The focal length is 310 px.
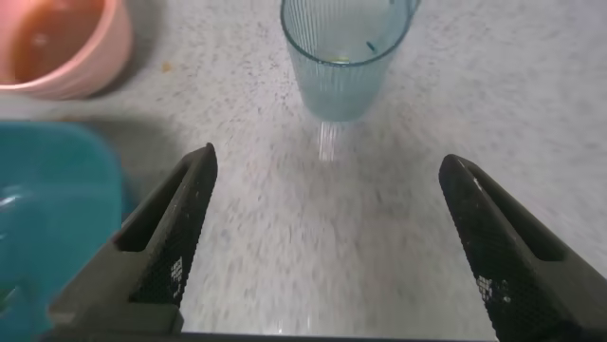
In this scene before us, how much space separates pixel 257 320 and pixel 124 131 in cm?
22.3

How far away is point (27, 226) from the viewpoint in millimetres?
286

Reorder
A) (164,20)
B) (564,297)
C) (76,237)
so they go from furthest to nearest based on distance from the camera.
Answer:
(164,20)
(76,237)
(564,297)

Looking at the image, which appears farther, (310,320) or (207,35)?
(207,35)

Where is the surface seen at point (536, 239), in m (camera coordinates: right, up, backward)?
(0.063, -0.017, -0.081)

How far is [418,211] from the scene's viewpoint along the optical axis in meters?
0.269

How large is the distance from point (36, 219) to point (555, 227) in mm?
465

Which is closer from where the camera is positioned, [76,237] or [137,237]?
[137,237]

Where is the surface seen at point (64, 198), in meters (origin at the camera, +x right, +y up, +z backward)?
(-0.224, -0.022, -0.287)

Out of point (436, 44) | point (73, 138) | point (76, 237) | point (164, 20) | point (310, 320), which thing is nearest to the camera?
point (73, 138)

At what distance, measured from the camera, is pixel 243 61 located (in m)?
0.318

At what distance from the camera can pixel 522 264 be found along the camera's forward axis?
0.076 m

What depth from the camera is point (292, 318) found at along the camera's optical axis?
254 millimetres

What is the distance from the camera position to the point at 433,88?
0.296 metres

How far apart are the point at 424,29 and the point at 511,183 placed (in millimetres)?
172

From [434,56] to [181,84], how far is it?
25.7cm

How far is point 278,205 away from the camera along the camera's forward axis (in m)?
0.278

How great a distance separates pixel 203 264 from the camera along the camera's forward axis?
270 millimetres

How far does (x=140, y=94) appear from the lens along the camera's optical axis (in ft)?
1.037

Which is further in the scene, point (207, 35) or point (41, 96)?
point (207, 35)

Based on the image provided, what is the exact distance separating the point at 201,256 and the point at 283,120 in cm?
14.6

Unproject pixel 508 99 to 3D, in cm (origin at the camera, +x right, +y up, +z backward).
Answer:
(19.6, 7.1, -28.8)

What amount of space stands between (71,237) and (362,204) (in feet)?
0.881
